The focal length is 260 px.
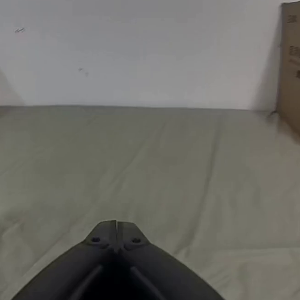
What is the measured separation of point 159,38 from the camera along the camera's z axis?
1.076 metres

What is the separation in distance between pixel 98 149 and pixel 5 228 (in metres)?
0.389

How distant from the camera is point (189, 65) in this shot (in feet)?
3.666

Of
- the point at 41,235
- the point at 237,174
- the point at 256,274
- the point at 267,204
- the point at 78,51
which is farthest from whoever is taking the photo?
the point at 78,51

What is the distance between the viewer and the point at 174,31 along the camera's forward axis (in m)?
1.058

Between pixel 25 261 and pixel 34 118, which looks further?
pixel 34 118

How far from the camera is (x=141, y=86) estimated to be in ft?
3.848

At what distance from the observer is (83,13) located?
1041 mm

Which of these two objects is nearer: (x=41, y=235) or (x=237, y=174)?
(x=41, y=235)

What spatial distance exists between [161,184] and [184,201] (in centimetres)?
8.1

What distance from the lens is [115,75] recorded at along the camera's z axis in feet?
3.801

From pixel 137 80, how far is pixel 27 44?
57.9 centimetres

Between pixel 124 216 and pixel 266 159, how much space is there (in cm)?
45.2

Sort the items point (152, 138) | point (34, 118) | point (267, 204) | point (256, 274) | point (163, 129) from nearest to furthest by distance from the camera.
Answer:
point (256, 274)
point (267, 204)
point (152, 138)
point (163, 129)
point (34, 118)

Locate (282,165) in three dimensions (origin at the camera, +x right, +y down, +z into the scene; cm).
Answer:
(37.5, 5.3, 68.9)

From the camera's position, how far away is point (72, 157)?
2.373ft

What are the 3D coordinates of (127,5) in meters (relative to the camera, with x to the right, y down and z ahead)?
(-0.086, -0.628, 1.017)

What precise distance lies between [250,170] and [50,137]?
639 mm

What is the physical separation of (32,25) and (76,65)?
302 millimetres

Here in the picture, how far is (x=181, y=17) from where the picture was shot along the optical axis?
1029 millimetres

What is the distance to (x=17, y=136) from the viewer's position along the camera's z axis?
85.7 cm

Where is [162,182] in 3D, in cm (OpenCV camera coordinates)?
(3.1, 7.8, 62.0)
